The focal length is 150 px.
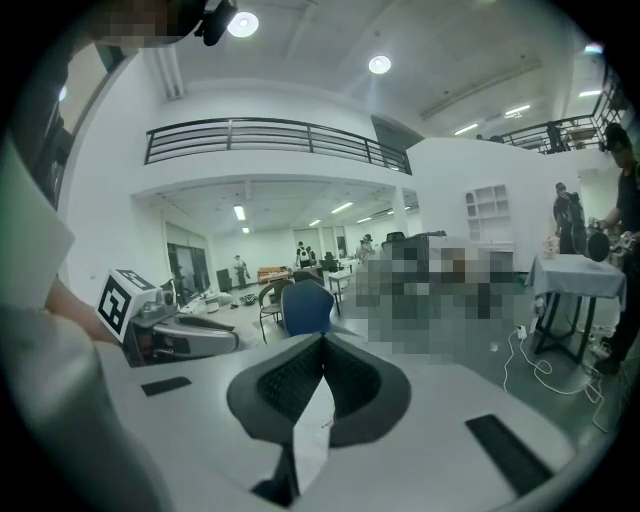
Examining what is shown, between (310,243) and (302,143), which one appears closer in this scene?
(302,143)

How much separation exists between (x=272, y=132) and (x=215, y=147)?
1252 mm

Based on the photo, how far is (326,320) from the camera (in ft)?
4.45

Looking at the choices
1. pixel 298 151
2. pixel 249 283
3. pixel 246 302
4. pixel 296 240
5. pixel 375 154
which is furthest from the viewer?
pixel 296 240

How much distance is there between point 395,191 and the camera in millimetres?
3974

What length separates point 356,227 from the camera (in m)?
7.55

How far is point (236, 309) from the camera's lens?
13.785ft

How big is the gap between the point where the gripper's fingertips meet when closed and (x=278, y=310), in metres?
2.18

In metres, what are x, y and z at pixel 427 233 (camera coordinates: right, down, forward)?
(2.476, -0.526, 3.142)

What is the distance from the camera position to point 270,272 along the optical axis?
6.96 m

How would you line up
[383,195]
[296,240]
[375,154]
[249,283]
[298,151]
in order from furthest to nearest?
[296,240], [249,283], [383,195], [375,154], [298,151]

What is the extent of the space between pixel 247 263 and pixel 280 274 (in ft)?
5.38

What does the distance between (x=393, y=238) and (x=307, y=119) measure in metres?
3.70

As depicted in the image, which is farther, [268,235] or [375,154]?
[268,235]

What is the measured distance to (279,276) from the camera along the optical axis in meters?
7.10

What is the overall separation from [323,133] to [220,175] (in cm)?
267.9

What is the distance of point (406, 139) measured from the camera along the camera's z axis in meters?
6.04

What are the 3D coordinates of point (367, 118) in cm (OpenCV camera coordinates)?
(156.3, -481.2, 409.0)

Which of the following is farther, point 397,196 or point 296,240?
point 296,240

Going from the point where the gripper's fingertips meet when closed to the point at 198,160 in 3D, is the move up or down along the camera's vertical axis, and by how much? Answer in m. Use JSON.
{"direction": "up", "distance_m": 1.773}

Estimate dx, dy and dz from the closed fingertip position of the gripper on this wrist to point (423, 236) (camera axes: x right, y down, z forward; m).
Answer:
(2.311, -0.494, 2.968)

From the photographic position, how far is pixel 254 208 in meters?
4.67

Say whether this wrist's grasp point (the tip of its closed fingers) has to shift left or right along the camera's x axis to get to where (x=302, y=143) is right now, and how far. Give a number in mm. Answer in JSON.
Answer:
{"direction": "left", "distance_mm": 453}

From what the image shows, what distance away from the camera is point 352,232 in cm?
748.5

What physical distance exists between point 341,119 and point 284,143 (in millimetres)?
2334

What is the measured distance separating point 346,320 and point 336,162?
324.1cm

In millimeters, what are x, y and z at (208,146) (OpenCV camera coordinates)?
(-2304, -2205, 2207)
